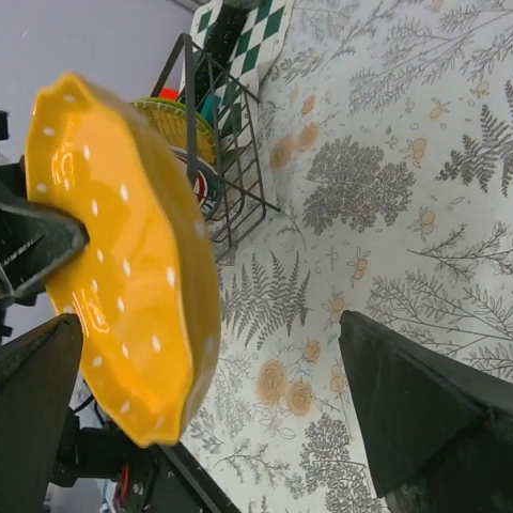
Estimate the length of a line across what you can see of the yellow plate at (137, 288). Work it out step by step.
True size ≈ 16.7 cm
Edge pixels: (92, 84), (163, 443)
Size in the image = √((163 − 92)² + (443 − 84)²) = 366 px
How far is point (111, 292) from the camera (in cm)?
26.4
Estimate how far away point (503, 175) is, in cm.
27.2
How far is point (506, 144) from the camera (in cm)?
27.6
